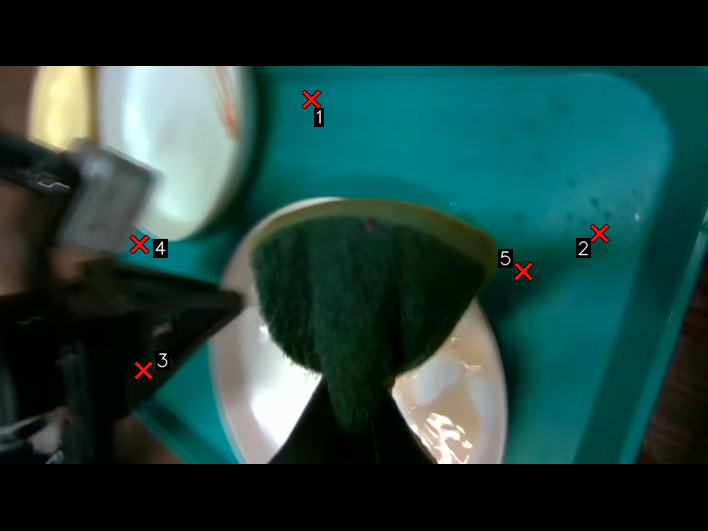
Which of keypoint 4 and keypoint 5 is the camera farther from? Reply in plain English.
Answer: Keypoint 4.
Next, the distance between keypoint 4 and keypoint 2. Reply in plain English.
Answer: Somewhere around 0.366 m.
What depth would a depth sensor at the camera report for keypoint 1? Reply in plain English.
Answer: I'd estimate 0.222 m.
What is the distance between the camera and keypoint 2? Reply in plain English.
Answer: Keypoint 2 sits about 0.141 m away.
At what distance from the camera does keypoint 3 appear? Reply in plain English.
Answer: Maybe 0.170 m.
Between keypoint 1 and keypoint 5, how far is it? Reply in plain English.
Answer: About 0.159 m.
